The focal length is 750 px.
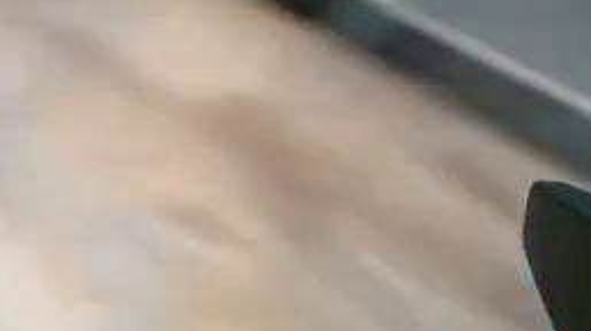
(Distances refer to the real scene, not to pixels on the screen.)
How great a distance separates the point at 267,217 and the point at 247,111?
6.8cm

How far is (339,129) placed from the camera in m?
0.416

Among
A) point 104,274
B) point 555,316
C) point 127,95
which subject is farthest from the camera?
point 127,95

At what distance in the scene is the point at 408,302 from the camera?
362 millimetres

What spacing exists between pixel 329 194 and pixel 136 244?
101mm

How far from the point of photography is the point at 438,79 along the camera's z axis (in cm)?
43.3

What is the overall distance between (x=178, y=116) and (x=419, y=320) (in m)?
0.165

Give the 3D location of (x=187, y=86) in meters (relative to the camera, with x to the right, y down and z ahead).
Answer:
(-0.063, -0.046, 0.431)

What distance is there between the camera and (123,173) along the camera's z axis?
15.56 inches

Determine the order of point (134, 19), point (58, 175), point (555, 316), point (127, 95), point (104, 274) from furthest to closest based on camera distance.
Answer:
point (134, 19), point (127, 95), point (58, 175), point (104, 274), point (555, 316)

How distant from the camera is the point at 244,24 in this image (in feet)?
1.511

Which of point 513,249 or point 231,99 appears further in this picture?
point 231,99

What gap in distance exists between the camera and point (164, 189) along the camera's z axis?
1.282 ft

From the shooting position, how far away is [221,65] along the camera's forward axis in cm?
44.0

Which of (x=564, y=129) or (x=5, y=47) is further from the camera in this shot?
(x=5, y=47)

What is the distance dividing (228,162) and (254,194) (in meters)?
0.024

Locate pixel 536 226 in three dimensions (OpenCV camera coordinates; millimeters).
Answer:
(33, 8, 112)

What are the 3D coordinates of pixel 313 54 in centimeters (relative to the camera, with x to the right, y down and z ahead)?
(1.0, -6.7, 44.8)

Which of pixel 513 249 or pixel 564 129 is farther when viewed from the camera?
pixel 564 129

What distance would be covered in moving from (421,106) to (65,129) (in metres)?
0.199

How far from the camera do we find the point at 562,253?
10.6cm

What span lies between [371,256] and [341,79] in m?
0.112

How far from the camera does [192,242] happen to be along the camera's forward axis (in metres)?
0.374
